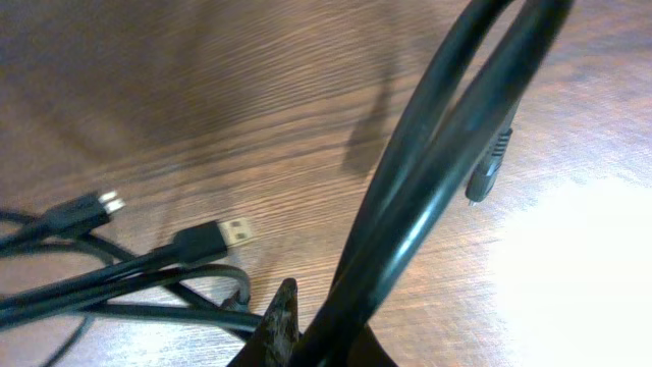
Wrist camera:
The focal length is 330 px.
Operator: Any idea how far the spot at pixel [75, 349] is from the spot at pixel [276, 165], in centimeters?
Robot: That's roughly 24.7cm.
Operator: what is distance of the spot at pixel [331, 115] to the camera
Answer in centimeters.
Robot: I'd say 18.8cm.
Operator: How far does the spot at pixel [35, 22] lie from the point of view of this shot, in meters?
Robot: 0.219m from the camera.
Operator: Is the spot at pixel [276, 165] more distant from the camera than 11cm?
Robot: Yes
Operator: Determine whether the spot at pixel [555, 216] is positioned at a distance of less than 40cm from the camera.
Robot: Yes
